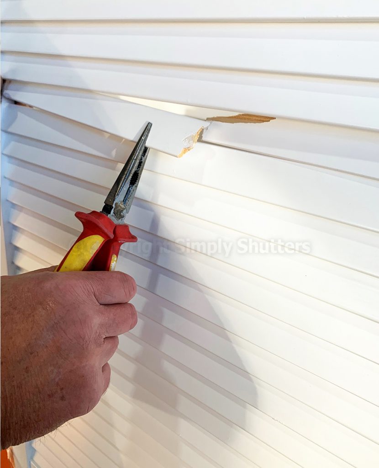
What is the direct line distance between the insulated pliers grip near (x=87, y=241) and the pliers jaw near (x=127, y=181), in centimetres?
5.3 centimetres
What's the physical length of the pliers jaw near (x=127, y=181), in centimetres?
7.6 centimetres
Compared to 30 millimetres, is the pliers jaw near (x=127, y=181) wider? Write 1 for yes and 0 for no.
0
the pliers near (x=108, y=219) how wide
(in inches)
1.9 inches
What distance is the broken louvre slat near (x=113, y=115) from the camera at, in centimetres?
30.5 centimetres
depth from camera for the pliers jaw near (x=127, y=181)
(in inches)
11.0 inches
